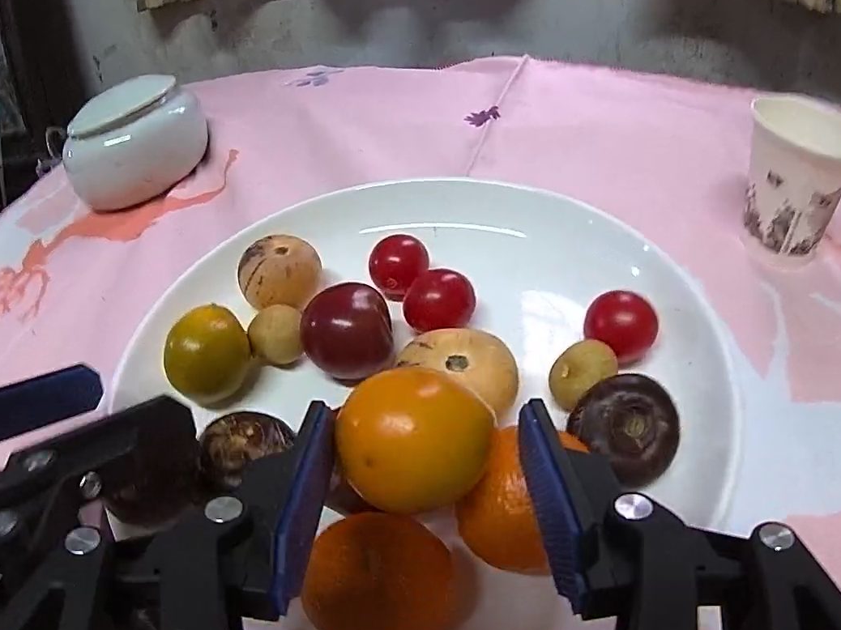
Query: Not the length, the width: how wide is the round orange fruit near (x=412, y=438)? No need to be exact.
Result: 4 centimeters
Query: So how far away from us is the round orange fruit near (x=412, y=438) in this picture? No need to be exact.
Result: 11 centimeters
